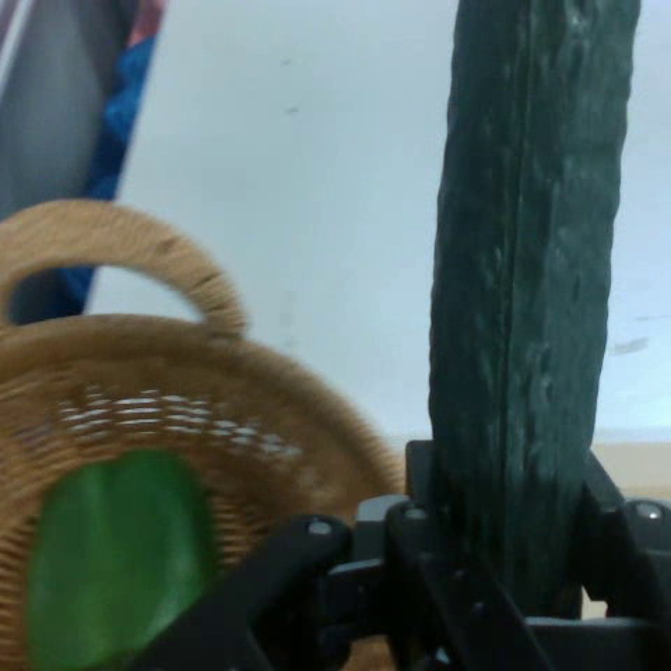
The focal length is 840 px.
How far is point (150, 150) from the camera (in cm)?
53.4
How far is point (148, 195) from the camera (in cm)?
51.6
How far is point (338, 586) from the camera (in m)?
0.13
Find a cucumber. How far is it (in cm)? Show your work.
Position in the image: (533, 294)
Endpoints: (431, 288), (607, 307)
Size in pixels = √((607 - 431)² + (307 - 288)²) = 177 px
True size ≈ 2.9 cm
Distance from the camera = focal length × true size / size in pixels = 840 × 2.9 / 177 = 13.8 cm
